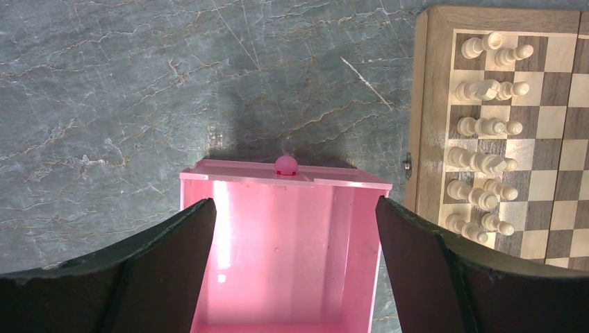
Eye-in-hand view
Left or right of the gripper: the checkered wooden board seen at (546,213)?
Right, judging by the image.
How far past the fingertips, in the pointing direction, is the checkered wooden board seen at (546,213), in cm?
7.2 cm ahead.
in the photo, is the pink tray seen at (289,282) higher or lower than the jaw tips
In the photo, the pink tray seen at (289,282) appears lower than the jaw tips.
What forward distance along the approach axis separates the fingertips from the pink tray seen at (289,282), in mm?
The pink tray seen at (289,282) is 20 mm ahead.
